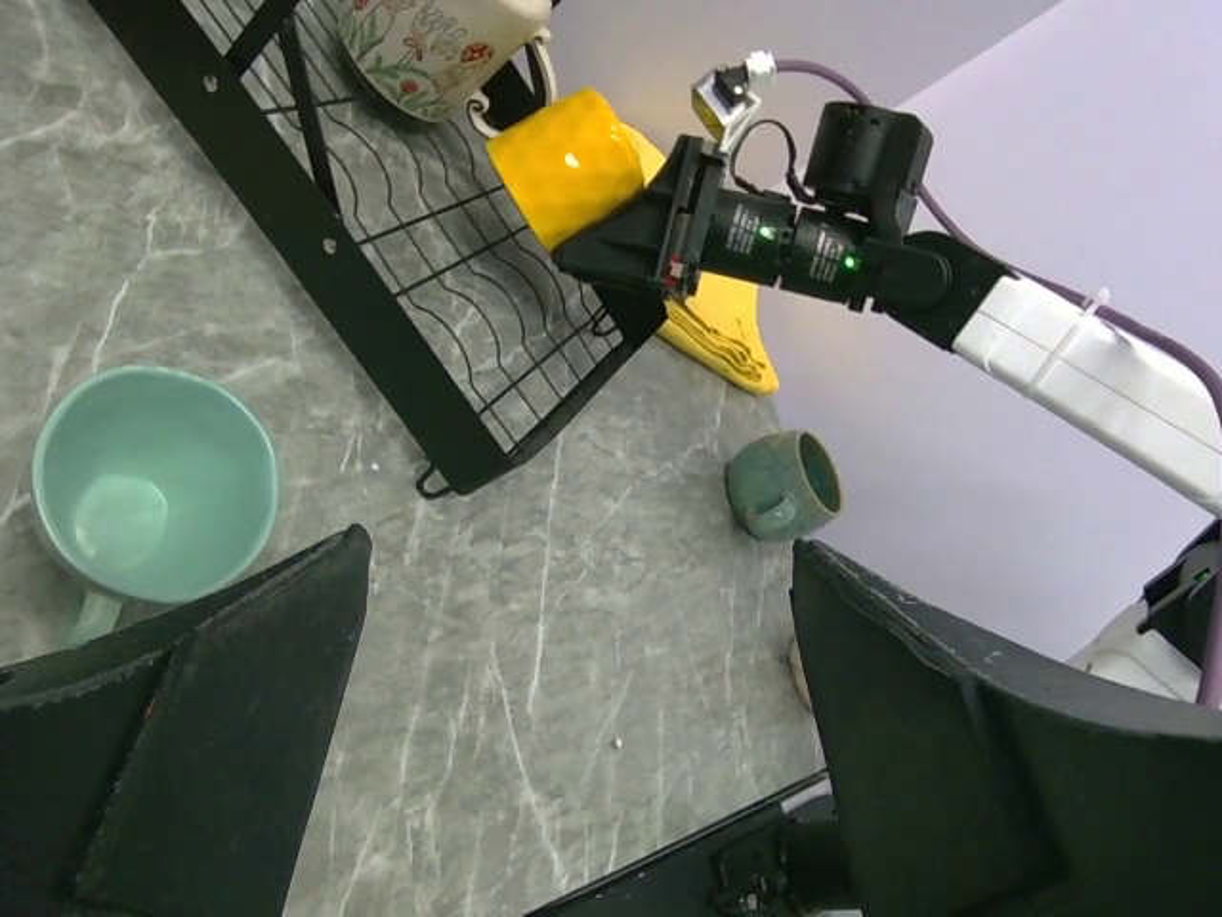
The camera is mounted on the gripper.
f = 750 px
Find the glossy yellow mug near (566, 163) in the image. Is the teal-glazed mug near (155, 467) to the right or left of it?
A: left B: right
A: left

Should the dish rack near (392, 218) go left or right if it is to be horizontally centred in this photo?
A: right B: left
A: right

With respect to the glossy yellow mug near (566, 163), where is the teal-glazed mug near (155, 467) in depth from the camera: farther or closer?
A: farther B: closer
B: closer

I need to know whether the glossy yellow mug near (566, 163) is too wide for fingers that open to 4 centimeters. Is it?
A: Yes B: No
A: Yes

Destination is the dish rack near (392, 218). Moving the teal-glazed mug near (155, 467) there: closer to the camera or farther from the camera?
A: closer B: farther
B: farther

